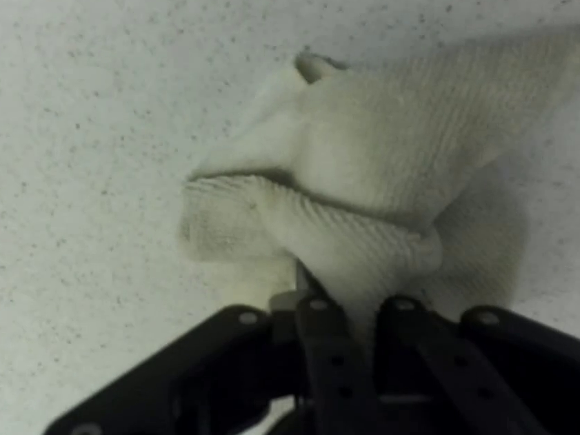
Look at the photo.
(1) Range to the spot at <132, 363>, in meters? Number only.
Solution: 0.260
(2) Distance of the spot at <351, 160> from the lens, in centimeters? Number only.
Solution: 14.9
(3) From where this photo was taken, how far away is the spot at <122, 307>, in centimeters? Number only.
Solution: 24.2
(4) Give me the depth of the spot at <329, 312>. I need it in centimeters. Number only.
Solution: 12.6
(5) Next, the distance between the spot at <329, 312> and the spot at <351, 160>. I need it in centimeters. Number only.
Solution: 4.7
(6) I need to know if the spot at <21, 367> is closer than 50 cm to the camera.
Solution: Yes
